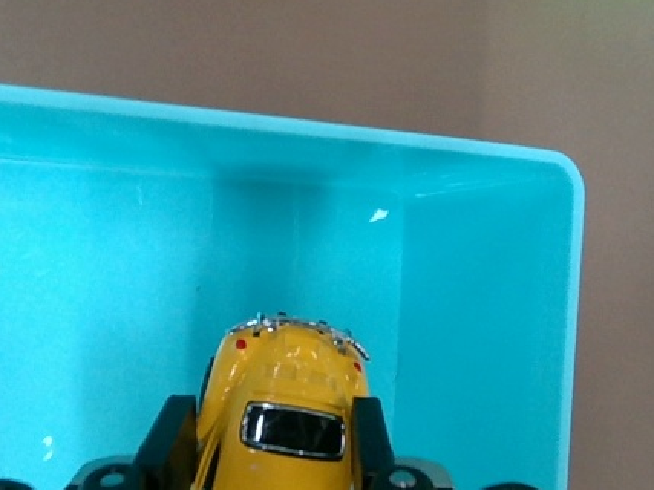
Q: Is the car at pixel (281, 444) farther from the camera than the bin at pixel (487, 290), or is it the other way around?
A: The bin is more distant.
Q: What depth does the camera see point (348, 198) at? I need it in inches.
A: Approximately 10.7 inches.
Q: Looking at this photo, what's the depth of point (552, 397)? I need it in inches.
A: Point (552, 397) sits about 8.0 inches away.
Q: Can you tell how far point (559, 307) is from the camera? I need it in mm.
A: That's 202 millimetres.
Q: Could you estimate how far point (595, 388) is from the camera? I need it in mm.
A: It's about 340 millimetres away.
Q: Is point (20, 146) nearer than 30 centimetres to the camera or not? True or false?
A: True.
